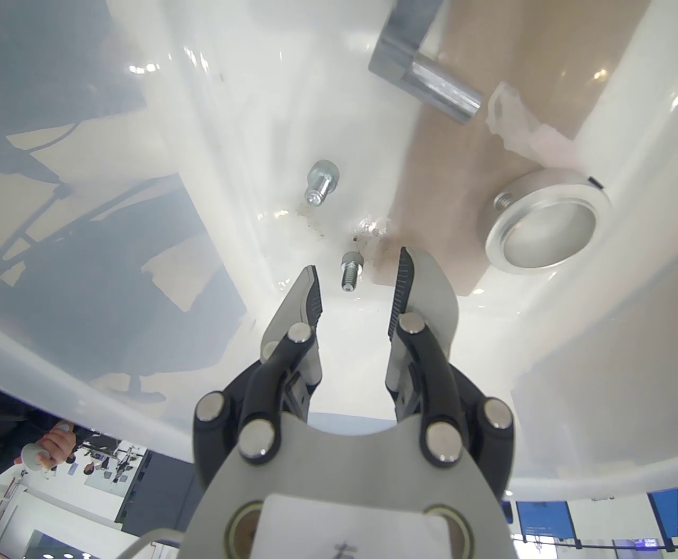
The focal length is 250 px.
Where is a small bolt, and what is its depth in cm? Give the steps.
Position in the image: (323, 175)
Opposite edges: (307, 201), (333, 163)
Size in the image = sqrt((333 - 307)^2 + (201 - 163)^2) = 46 px
Real size: about 1.9 cm
Distance = focal length * real size / size in the image = 250 * 1.9 / 46 = 10.3 cm
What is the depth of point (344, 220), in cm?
12.3
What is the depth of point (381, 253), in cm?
13.8
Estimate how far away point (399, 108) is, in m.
0.09
